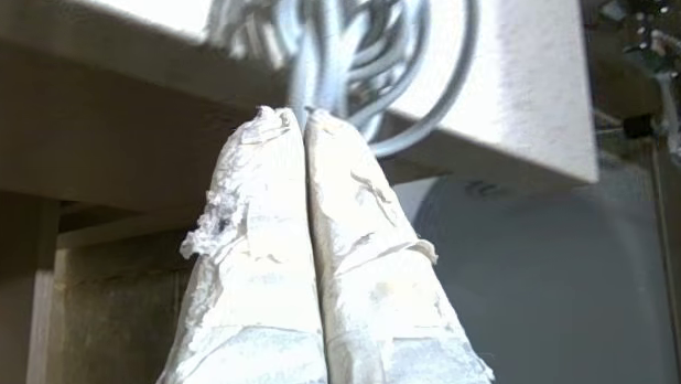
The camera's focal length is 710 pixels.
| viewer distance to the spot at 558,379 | 38.1 in |
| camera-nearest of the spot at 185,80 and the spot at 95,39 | the spot at 95,39 |
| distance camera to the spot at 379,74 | 8.2 in |
